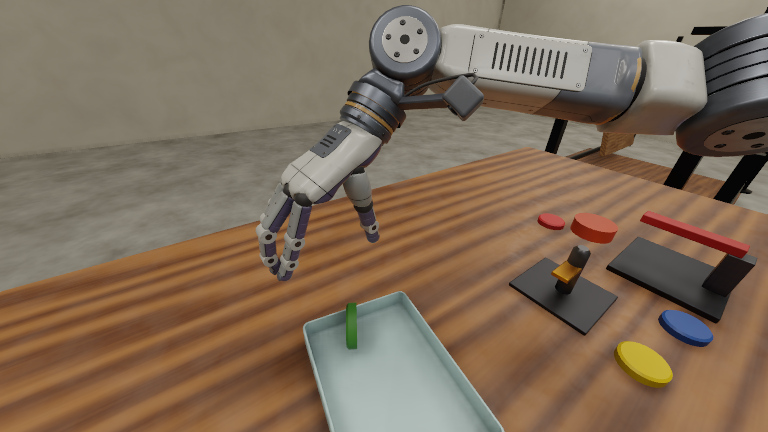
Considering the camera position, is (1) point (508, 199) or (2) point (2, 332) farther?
(1) point (508, 199)

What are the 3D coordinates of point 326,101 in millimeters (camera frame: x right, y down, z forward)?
(-944, -1880, 4675)

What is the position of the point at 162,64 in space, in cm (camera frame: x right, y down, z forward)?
(-258.2, -176.6, 331.9)

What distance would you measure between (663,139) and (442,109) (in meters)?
3.783

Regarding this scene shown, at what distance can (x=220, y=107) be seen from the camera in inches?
151.16

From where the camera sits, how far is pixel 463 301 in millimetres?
480

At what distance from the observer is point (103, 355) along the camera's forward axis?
1.230ft

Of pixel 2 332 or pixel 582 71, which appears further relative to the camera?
pixel 2 332

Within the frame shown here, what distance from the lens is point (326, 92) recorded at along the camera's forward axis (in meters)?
4.610

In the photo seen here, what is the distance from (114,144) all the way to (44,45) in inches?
40.01

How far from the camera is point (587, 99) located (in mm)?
265

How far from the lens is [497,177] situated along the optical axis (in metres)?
0.959

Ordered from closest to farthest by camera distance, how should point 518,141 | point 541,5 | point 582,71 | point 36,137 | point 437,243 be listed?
point 582,71 → point 437,243 → point 36,137 → point 518,141 → point 541,5

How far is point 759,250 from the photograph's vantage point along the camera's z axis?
25.41 inches

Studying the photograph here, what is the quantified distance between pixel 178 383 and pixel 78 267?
6.336 ft

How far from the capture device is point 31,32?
2.688m

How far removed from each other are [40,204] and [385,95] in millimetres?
3231

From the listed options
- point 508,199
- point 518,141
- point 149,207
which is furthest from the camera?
point 518,141

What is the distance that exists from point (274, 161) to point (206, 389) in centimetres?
307.3

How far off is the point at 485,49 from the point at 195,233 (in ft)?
7.111

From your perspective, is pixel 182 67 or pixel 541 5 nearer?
pixel 182 67

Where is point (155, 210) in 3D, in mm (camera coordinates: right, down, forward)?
(-1732, -42, 2158)

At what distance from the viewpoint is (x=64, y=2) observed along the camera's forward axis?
2.726 m
